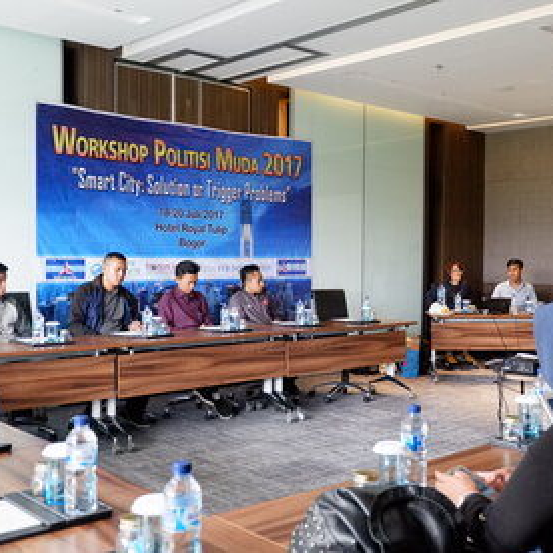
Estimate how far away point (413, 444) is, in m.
1.883
